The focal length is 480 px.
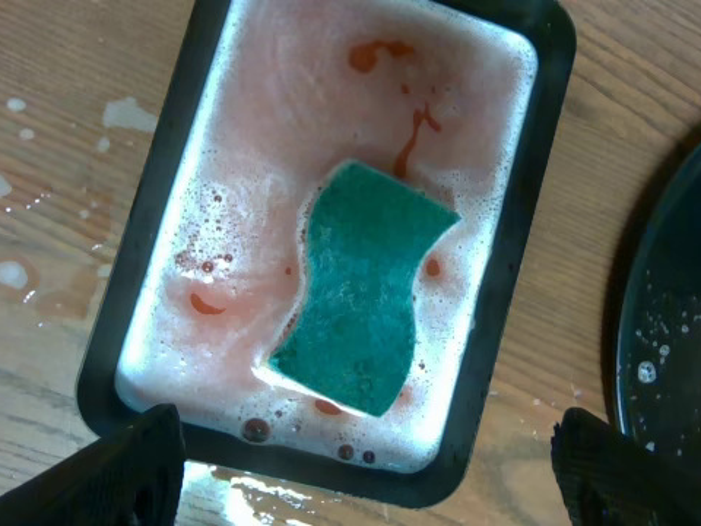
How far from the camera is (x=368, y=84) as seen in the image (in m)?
0.26

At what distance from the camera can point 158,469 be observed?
87 mm

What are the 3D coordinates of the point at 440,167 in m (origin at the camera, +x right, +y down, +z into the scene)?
(0.051, -0.055, 0.269)

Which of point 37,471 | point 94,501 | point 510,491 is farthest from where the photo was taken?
point 510,491

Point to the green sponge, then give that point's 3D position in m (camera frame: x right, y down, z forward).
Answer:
(365, 285), at (0.008, 0.012, 0.244)

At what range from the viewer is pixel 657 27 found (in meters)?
0.29

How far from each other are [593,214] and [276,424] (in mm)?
225

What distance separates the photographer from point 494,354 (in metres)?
0.25

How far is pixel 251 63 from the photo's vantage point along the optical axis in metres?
0.26

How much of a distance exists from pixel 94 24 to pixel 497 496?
345 millimetres

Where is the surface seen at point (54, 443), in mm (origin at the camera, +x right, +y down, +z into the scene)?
(-152, 93, 248)

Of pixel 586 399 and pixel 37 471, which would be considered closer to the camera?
pixel 37 471

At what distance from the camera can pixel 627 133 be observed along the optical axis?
28.9cm

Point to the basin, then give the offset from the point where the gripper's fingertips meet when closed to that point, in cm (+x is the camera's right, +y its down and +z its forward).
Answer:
[514,219], offset (9.1, -5.8, 17.2)

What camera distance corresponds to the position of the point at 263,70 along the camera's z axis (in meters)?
0.26

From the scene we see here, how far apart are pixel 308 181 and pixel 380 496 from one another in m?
0.17

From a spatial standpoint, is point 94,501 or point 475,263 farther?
point 475,263

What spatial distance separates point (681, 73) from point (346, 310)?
26.5 centimetres

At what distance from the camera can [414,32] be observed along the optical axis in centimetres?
26.7
